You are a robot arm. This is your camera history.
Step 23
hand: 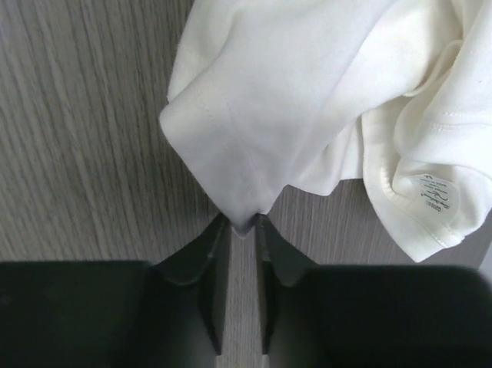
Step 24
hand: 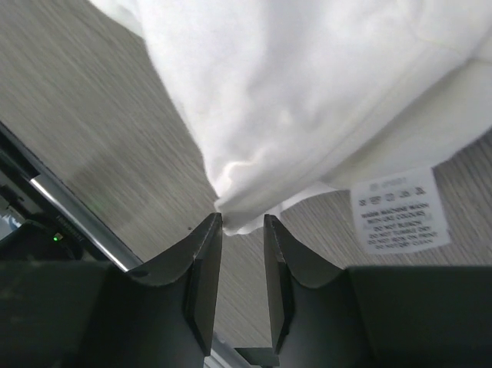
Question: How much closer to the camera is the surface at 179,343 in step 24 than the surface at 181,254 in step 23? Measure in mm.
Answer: 24 millimetres

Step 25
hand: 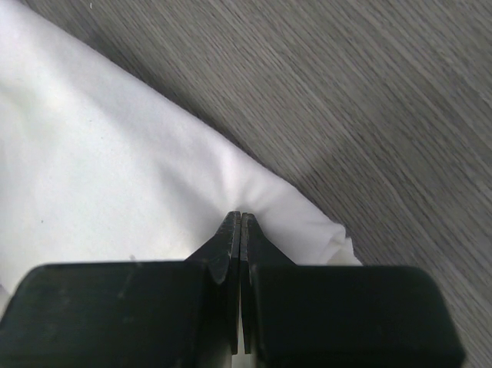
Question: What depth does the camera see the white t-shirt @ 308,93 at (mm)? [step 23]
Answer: 119 millimetres

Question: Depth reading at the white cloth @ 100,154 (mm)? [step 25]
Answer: 150 millimetres

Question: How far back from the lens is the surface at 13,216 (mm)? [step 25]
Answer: 167 millimetres

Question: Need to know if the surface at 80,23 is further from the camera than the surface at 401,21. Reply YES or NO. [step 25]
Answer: YES

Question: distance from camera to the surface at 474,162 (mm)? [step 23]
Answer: 140 millimetres

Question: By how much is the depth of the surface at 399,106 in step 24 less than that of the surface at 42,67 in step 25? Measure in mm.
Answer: 45 millimetres

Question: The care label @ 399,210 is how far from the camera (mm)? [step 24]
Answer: 107 millimetres

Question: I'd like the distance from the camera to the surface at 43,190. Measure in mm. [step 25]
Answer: 160 millimetres

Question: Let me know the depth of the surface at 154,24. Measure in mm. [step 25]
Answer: 169 millimetres

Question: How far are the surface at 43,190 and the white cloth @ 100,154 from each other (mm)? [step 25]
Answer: 42 millimetres

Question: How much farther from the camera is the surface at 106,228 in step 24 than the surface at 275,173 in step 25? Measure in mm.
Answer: 130 millimetres

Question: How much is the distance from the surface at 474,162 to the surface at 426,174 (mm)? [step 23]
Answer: 24 millimetres

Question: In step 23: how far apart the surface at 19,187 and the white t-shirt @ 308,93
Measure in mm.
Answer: 114 millimetres

